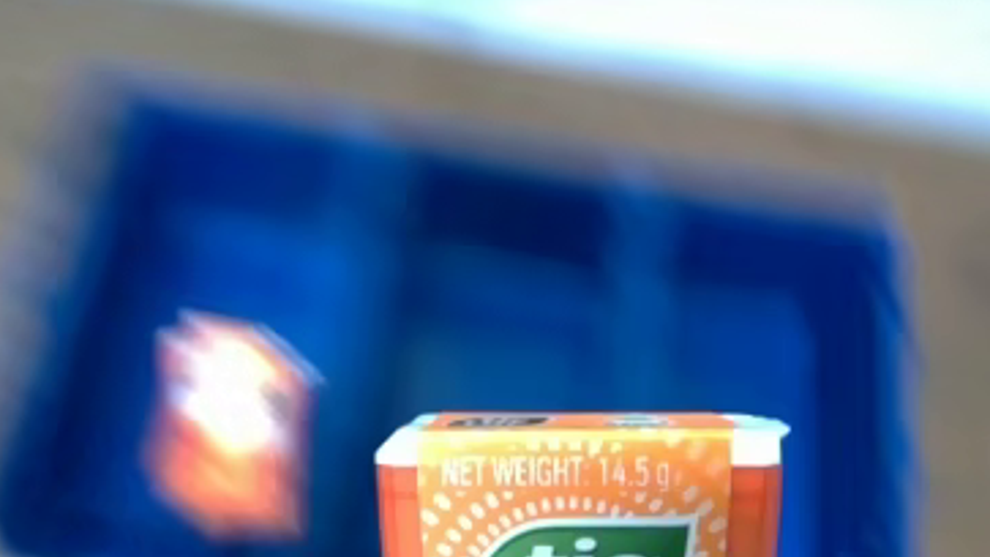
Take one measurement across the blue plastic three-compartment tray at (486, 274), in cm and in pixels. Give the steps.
Real size ≈ 29.5 cm
Opposite edges: (36, 315), (907, 424)
Size in the image = √((907 - 36)² + (424 - 315)²) = 878 px
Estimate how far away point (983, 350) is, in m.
0.42
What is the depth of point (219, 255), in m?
0.37
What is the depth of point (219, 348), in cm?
35.2
